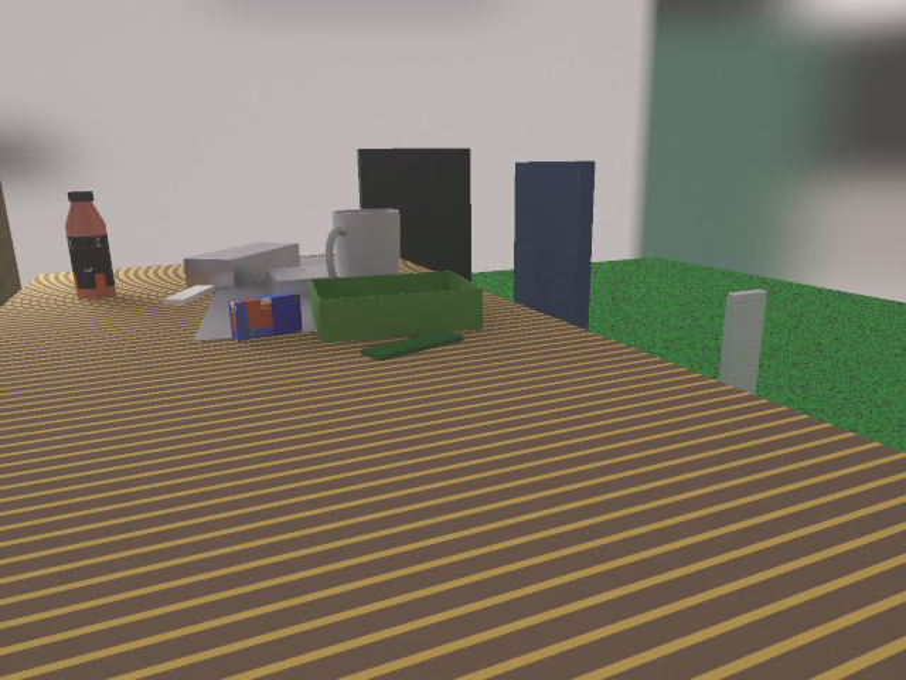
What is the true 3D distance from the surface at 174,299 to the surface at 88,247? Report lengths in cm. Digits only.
15.0
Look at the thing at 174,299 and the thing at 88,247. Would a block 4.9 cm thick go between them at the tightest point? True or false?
true
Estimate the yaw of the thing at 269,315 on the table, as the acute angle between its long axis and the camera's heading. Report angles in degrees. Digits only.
52
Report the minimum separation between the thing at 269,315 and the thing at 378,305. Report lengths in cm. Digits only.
1.5
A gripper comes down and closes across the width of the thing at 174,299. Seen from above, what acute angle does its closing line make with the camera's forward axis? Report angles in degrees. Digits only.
87
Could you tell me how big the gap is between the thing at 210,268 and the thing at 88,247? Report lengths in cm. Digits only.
9.3
